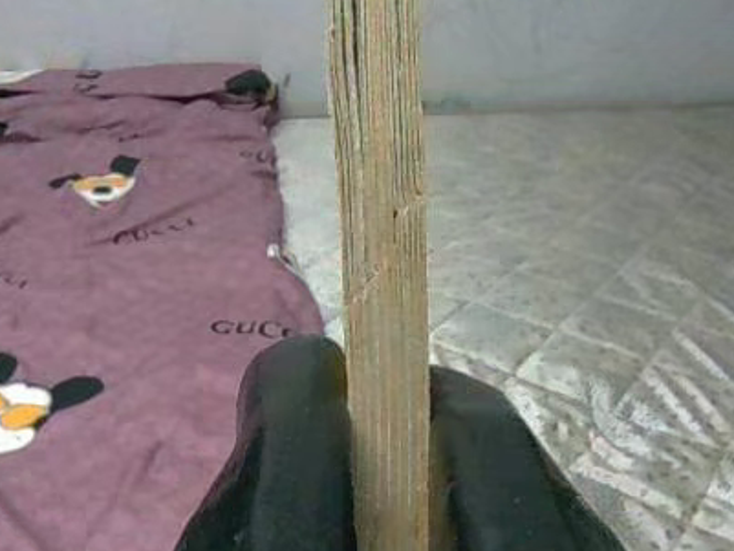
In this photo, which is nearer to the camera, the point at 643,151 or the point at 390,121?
the point at 390,121

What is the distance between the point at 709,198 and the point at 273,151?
24.88 inches

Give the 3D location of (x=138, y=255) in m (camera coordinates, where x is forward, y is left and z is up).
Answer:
(0.841, 0.261, 0.022)

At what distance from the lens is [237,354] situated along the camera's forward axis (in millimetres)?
680

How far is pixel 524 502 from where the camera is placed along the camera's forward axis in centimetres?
6.6

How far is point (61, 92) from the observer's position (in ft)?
3.94

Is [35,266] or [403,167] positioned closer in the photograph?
[403,167]

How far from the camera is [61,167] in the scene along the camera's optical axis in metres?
1.03

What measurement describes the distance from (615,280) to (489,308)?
0.17 m

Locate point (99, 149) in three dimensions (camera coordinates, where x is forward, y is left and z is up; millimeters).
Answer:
(1087, 391, 183)

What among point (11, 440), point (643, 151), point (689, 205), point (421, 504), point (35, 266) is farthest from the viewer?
point (643, 151)

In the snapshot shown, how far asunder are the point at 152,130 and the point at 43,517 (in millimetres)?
754

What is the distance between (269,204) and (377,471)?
90.9 centimetres

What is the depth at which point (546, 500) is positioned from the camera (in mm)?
66

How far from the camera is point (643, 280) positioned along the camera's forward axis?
88.0cm

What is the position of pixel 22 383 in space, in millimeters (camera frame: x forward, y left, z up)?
(642, 306, -96)

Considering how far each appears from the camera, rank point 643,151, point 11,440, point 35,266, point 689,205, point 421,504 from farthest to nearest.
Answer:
point 643,151 → point 689,205 → point 35,266 → point 11,440 → point 421,504

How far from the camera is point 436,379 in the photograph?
0.09 m

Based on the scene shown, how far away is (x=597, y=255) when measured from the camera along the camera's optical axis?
93.2 cm

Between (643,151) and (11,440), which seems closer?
(11,440)

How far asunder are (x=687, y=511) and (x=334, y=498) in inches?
22.79

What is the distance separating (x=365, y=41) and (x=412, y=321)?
0.03 metres

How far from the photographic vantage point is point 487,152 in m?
1.24
